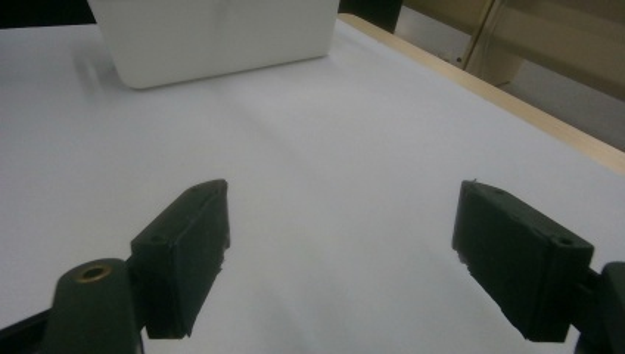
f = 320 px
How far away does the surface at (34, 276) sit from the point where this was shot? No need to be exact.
0.18 m

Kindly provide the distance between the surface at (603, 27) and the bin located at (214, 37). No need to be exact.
1.61 m

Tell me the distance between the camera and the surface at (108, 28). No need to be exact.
0.29 m

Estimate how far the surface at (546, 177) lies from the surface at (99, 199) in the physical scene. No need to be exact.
0.37 m

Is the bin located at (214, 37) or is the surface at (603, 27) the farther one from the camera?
the surface at (603, 27)

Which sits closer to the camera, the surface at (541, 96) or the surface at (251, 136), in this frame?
the surface at (251, 136)

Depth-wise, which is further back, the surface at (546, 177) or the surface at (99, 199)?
the surface at (546, 177)

